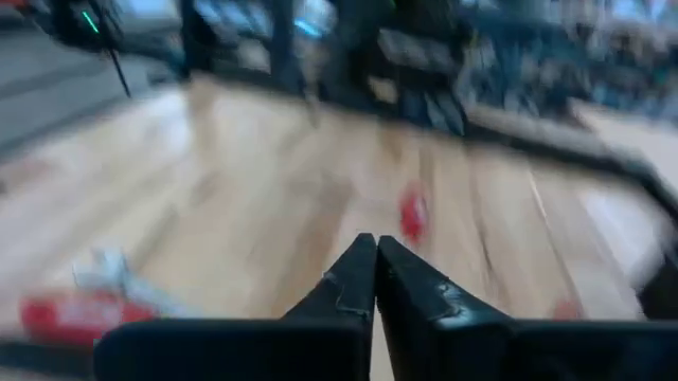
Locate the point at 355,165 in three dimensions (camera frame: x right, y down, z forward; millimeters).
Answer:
(16, -32, 421)

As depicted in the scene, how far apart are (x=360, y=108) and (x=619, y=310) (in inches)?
16.15

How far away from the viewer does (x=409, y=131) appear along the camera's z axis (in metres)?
0.53

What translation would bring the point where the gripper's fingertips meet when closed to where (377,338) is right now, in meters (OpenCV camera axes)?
(0.014, 0.082, 0.126)

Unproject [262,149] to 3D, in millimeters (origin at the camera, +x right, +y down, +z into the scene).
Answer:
(-97, -51, 412)

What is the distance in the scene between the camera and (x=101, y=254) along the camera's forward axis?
0.25m

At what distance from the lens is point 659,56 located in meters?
2.11

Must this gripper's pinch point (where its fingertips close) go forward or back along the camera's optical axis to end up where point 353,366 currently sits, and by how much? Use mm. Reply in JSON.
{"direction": "back", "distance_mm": 73}

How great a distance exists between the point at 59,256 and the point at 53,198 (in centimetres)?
7.4

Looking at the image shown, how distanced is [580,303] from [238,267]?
0.29 metres

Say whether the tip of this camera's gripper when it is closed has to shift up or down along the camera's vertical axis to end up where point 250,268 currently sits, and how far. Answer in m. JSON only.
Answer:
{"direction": "down", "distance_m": 0.041}

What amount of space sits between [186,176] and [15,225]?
0.13 meters

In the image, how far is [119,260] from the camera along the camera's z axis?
9.79 inches

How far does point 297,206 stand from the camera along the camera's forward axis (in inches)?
13.23

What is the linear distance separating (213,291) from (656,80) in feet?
9.78

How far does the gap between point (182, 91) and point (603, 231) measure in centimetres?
59.2

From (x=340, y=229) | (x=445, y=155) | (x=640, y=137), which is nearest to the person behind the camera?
(x=340, y=229)

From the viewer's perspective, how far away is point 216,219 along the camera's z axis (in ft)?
0.99

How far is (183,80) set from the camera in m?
0.54

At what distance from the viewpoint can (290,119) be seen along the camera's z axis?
495 mm

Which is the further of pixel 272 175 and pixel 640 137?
pixel 640 137

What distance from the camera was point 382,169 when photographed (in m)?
0.42

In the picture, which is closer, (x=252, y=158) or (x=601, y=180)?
(x=252, y=158)

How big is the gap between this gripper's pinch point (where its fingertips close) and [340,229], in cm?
21.3

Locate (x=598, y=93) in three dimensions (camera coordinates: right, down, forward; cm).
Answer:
(170.6, -65.8, 225.9)

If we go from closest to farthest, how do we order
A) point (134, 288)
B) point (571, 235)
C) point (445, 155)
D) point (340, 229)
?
point (134, 288) < point (340, 229) < point (571, 235) < point (445, 155)

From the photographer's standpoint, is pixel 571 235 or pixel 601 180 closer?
pixel 571 235
